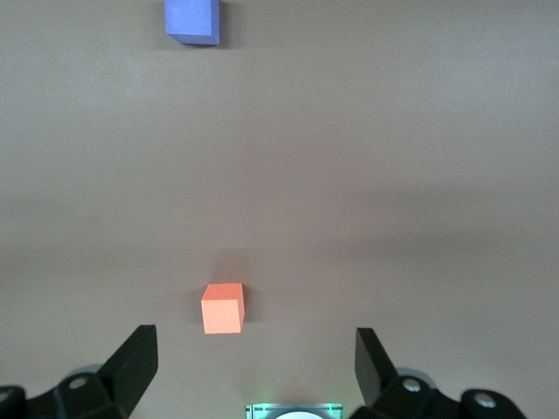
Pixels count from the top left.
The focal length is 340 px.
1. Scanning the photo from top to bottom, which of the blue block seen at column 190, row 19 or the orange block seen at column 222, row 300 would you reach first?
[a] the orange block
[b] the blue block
[b]
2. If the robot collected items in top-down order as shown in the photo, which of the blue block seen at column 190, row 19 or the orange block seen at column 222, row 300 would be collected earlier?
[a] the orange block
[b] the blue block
[b]
